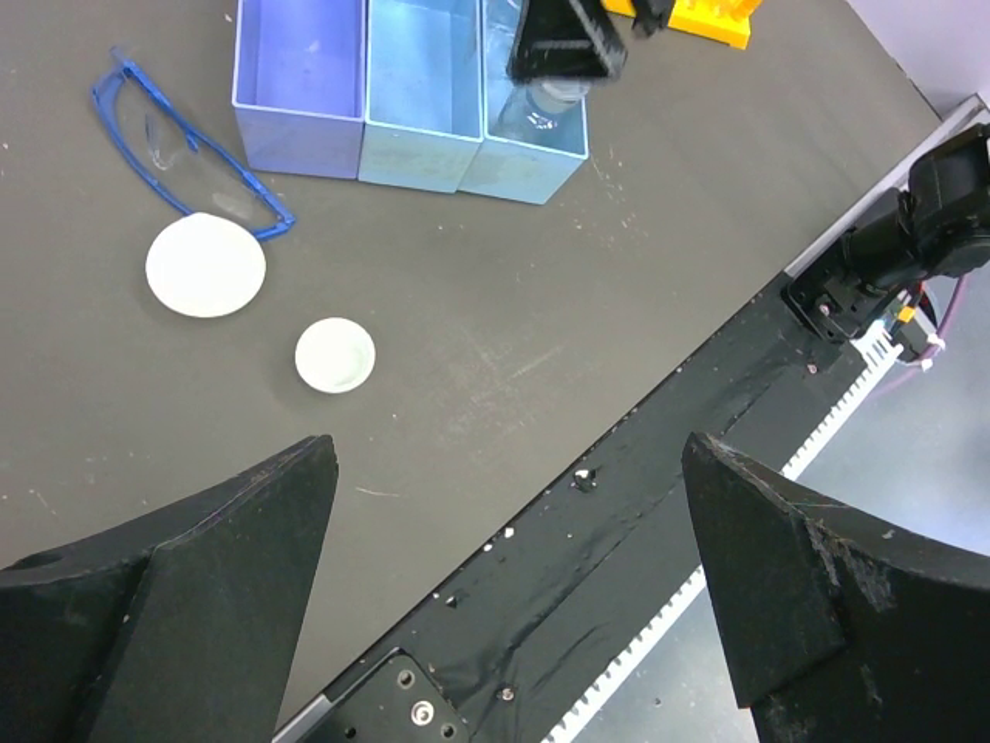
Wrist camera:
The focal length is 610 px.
Operator: Where is the blue divided tray near 424,42 left-right relative to the gripper fingers, and how far?
a: 6.6 cm left b: 6.6 cm right
Robot: a: 6.6 cm left
Operator: Along the direction of approach, how far does the blue divided tray near 424,42 lie ahead of the tips?
a: 182.7 cm b: 382.4 cm c: 87.3 cm d: 41.7 cm
Robot: d: 41.7 cm
Operator: If the gripper were to line up with the small white dish near 334,349, would it shift left or right?
a: left b: right
Robot: a: left
